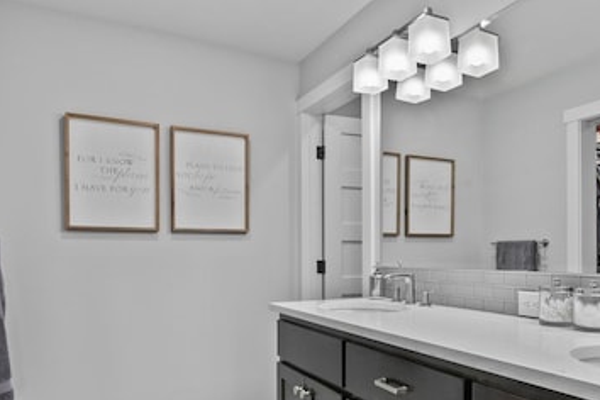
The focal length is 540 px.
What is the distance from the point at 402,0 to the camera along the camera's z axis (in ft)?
7.94

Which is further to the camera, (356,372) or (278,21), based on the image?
(278,21)

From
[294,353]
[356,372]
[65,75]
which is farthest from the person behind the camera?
[65,75]

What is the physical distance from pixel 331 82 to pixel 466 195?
3.94ft

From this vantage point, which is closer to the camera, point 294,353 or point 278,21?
point 294,353

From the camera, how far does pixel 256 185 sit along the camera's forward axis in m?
3.26

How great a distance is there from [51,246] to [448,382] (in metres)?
2.28

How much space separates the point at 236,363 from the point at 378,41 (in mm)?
1936

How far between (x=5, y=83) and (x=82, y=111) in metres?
0.33

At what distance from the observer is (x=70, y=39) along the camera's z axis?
2.92m

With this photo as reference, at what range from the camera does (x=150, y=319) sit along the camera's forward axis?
116 inches

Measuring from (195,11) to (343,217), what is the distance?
1283 millimetres

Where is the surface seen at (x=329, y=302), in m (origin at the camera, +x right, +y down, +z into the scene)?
(0.14, 0.46, 2.37)

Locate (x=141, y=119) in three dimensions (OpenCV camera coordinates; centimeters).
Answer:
(-82, -41, 301)

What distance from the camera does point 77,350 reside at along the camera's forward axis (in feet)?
9.19

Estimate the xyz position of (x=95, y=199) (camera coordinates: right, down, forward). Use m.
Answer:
(-1.02, 0.01, 2.87)

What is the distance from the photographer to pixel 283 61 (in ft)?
11.2

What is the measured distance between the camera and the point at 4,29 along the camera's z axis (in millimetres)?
2797

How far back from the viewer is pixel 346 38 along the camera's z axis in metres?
2.88

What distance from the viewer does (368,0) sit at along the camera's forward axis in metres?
2.66

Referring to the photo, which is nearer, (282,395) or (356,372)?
(356,372)

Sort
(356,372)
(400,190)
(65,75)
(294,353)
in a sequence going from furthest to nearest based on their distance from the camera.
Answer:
1. (65,75)
2. (400,190)
3. (294,353)
4. (356,372)

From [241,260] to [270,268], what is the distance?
0.19 m
